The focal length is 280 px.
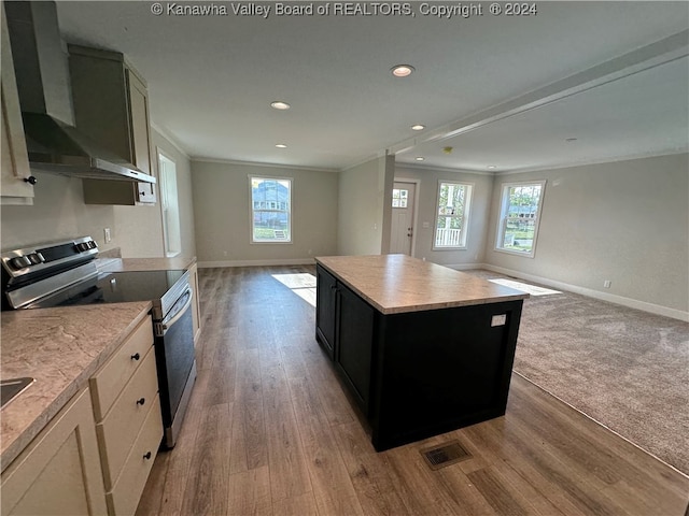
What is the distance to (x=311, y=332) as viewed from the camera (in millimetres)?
3193

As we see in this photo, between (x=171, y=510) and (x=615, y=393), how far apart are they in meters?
3.10

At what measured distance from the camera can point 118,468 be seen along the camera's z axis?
43.2 inches

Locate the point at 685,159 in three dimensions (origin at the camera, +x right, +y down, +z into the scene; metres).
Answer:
(4.75, -1.37, 3.94)

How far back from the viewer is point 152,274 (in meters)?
1.98

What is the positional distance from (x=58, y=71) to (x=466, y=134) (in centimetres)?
379

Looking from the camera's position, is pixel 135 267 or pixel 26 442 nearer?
pixel 26 442

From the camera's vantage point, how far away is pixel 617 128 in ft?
10.5

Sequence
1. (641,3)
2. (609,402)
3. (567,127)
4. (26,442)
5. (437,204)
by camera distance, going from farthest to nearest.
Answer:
(437,204), (567,127), (609,402), (641,3), (26,442)

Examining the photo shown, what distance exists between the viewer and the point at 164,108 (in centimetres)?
297

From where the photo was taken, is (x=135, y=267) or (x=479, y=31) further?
(x=135, y=267)

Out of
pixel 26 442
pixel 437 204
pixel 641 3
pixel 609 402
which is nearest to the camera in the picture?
pixel 26 442

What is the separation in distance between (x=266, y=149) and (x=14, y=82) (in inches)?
157

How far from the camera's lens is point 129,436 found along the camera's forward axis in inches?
46.4

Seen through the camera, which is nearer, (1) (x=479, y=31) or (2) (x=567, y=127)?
(1) (x=479, y=31)

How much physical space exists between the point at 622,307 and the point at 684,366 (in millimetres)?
2096

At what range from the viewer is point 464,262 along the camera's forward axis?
282 inches

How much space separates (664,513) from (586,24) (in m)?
2.51

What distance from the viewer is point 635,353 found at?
9.64ft

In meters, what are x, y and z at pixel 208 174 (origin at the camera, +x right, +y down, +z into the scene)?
(-2.92, -1.79, 6.06)

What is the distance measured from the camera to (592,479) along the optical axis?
1.52m

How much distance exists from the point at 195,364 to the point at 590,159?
666cm

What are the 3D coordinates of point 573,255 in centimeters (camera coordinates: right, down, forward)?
(432, -5, 534)
